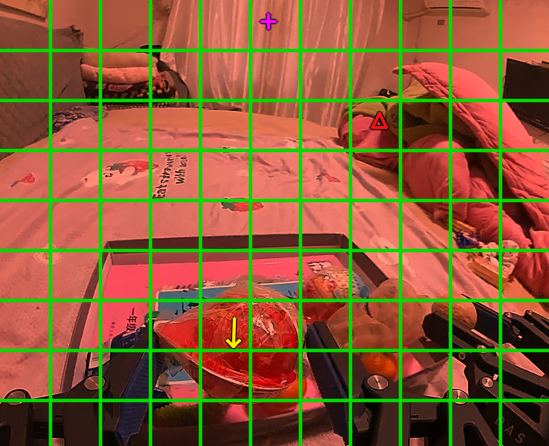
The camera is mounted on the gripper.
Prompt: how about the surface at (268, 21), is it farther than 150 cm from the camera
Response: yes

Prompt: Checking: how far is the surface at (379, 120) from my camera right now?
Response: about 96.3 cm

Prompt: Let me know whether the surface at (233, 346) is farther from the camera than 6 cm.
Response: yes

